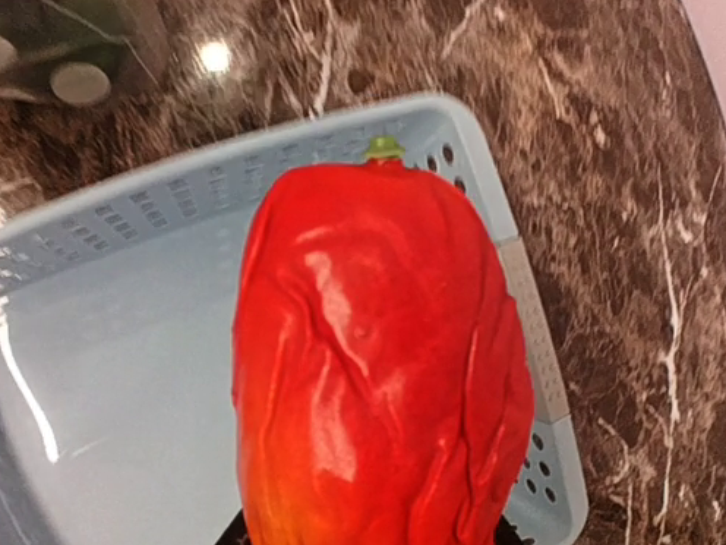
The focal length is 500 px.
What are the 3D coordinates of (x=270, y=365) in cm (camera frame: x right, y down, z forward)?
(-1.2, 1.2, 6.4)

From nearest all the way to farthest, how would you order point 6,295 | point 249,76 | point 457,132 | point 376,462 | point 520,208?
point 376,462
point 457,132
point 6,295
point 249,76
point 520,208

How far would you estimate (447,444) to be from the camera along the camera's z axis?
6.3cm

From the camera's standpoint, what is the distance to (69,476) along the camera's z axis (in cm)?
21.6

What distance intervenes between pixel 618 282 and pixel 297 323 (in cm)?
30.7

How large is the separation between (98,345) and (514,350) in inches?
8.57

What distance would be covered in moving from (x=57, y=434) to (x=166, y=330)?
0.083 m

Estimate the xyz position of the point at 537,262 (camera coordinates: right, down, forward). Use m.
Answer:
(0.107, -0.006, 0.294)

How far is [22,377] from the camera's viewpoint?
212mm

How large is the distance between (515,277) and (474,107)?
14.0cm

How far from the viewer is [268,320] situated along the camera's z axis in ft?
0.215

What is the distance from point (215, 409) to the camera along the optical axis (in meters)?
0.239

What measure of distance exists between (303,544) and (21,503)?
9.53 inches

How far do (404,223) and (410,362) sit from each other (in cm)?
1.8

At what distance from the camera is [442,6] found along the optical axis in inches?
11.32

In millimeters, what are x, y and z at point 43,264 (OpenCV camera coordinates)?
(-145, -4, 196)

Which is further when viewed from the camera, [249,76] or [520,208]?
[520,208]

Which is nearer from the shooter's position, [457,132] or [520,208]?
[457,132]

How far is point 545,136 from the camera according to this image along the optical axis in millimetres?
301

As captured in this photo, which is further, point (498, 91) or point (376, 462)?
point (498, 91)

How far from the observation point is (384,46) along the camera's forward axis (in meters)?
0.275

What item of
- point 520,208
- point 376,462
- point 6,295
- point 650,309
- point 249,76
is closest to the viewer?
point 376,462

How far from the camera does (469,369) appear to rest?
0.219ft
